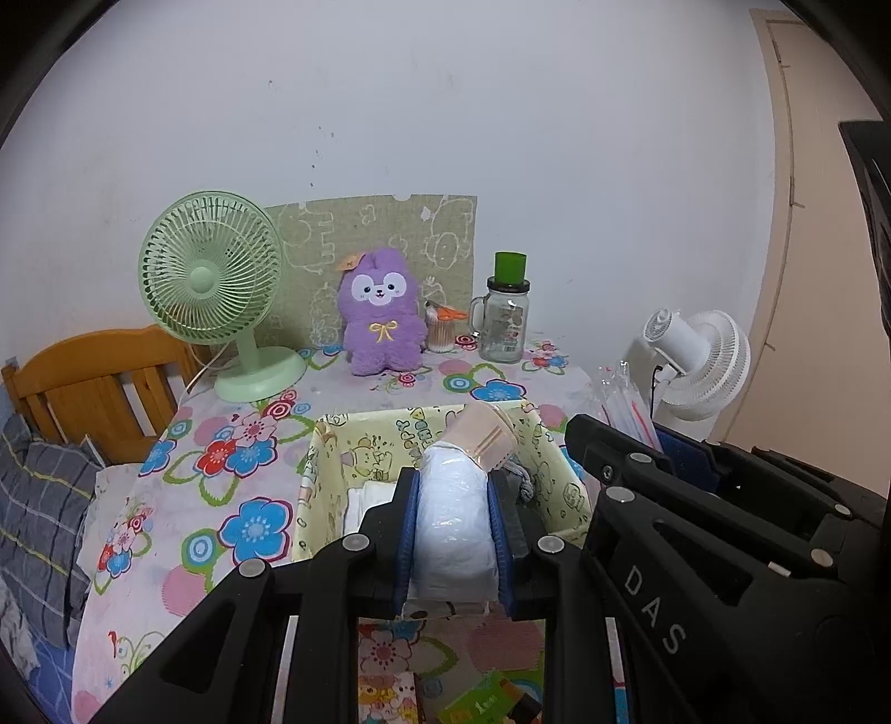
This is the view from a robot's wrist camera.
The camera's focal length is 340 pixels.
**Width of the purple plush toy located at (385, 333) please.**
The estimated width of the purple plush toy located at (385, 333) is 12.3 centimetres.

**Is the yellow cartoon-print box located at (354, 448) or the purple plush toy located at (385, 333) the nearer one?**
The yellow cartoon-print box located at (354, 448) and the purple plush toy located at (385, 333) differ in depth, and the closer of them is the yellow cartoon-print box.

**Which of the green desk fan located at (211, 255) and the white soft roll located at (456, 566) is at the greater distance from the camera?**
Ranking the green desk fan located at (211, 255) and the white soft roll located at (456, 566) by depth, the farther comes out as the green desk fan.

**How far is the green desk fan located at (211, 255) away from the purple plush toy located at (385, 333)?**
The green desk fan located at (211, 255) and the purple plush toy located at (385, 333) sit about 28.9 centimetres from each other.

